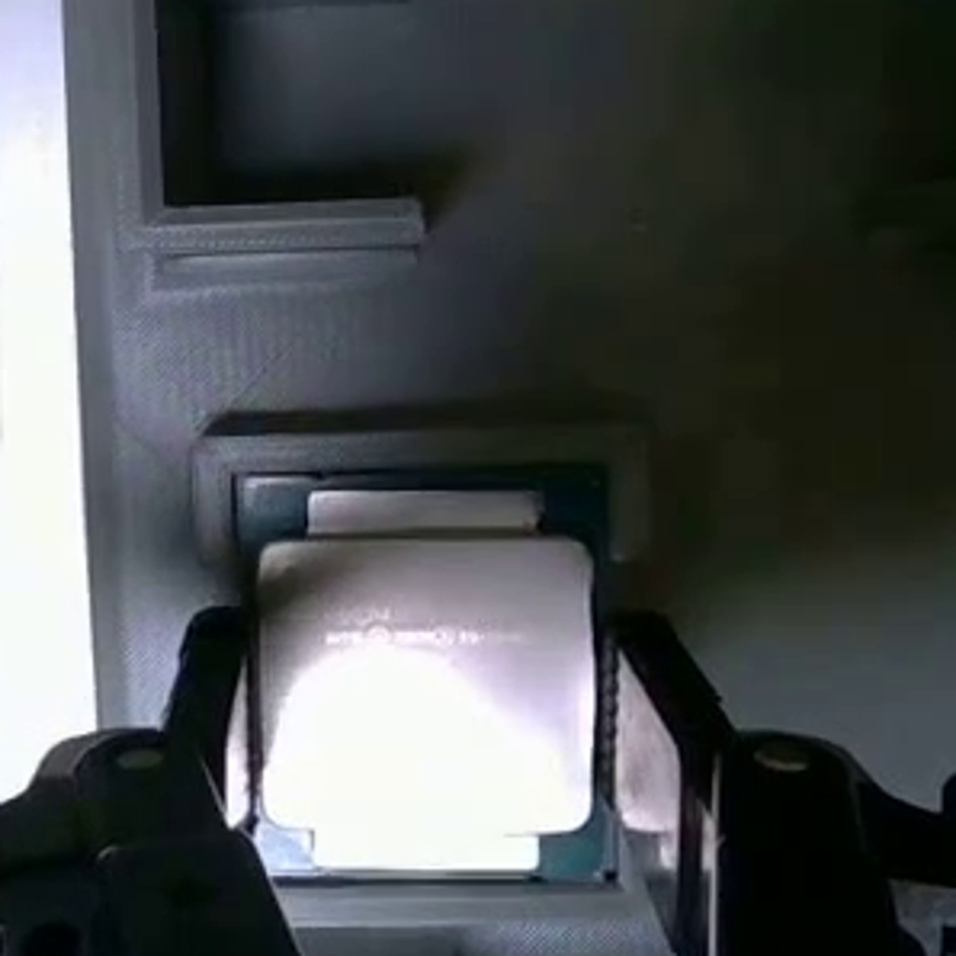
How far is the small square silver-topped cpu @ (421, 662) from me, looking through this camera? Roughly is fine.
About 16 centimeters.
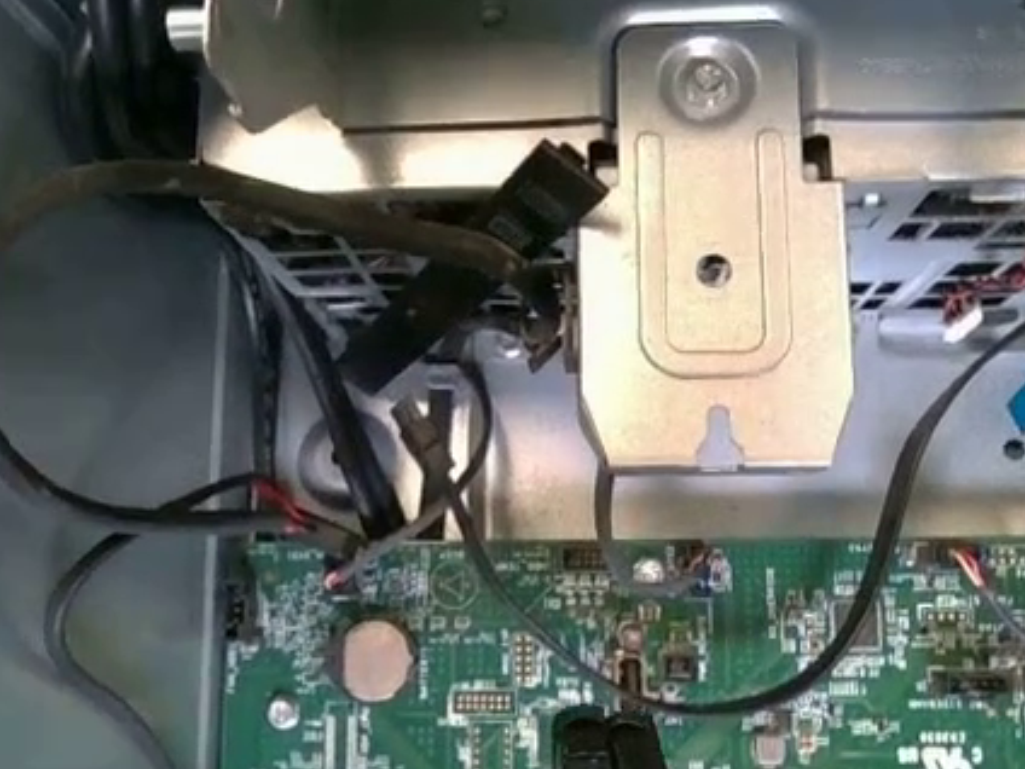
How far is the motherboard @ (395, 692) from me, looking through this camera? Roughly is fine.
About 24 centimeters.
